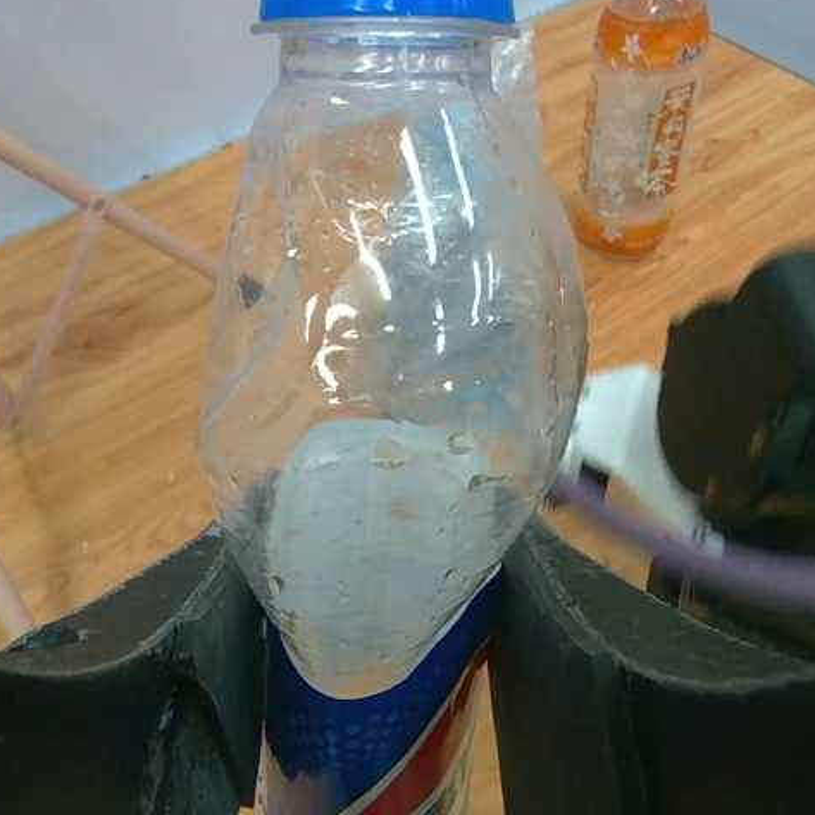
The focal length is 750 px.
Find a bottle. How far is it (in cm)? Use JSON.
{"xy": [653, 31], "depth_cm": 43.1}
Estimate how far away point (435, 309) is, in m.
0.082
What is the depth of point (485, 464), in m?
0.087
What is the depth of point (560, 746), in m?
0.079
